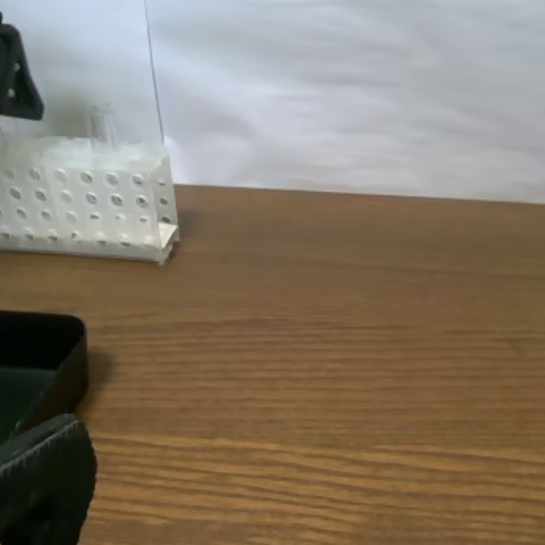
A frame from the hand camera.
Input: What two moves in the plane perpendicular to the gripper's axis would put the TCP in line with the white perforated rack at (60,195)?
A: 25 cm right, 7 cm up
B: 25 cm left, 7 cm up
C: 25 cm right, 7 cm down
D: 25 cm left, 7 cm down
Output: D
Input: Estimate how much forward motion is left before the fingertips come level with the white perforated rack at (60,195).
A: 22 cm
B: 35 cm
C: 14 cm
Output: B
